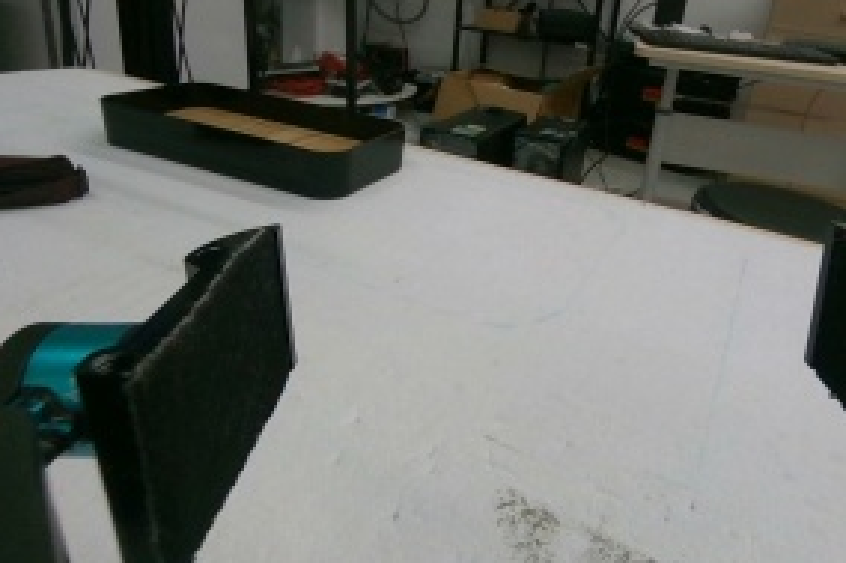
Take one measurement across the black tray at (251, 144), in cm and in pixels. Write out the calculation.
True span ~ 20.3 cm
Edge pixels: (101, 110), (396, 166)
Span in pixels = sqrt((396 - 101)**2 + (166 - 110)**2) = 300 px
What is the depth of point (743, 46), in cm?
143.6
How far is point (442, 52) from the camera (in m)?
3.267
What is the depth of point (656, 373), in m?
0.253
